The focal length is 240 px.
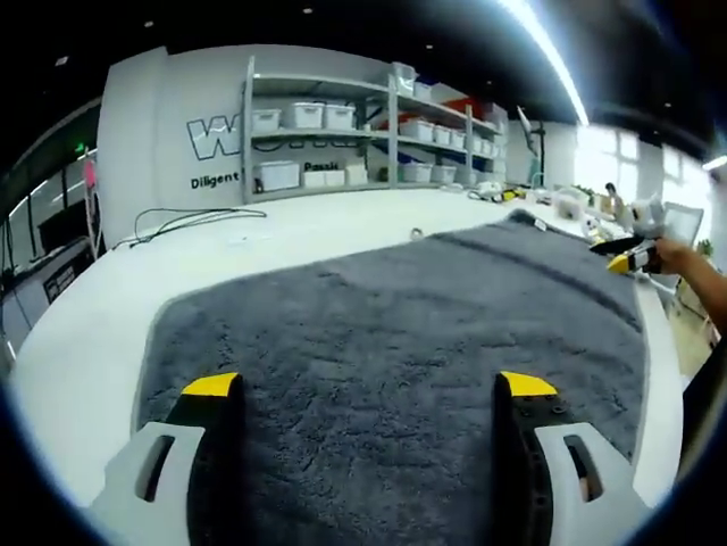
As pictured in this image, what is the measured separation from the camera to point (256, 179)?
2.070m

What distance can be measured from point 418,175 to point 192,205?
2690 mm

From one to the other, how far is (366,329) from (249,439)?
0.344 ft

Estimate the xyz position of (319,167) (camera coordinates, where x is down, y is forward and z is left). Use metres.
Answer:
(-1.228, 2.628, 0.578)

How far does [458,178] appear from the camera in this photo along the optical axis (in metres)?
3.359

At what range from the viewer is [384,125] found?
2845mm

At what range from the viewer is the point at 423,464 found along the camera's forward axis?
0.074 metres

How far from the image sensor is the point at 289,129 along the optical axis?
171.5 cm

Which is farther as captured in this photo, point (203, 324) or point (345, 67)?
point (345, 67)

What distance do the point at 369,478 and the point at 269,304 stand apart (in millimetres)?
155

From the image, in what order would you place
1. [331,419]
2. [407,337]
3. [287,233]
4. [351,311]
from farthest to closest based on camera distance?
[287,233] → [351,311] → [407,337] → [331,419]

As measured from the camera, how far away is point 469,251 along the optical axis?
11.96 inches

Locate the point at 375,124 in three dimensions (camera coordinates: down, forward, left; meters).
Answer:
(-1.949, 2.777, -0.089)

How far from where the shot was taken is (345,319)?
0.568ft

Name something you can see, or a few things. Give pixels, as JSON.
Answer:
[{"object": "white table", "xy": [80, 341]}]

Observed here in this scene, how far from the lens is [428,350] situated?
14.1cm

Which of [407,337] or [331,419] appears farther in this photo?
[407,337]

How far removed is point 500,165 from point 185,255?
5.098 meters
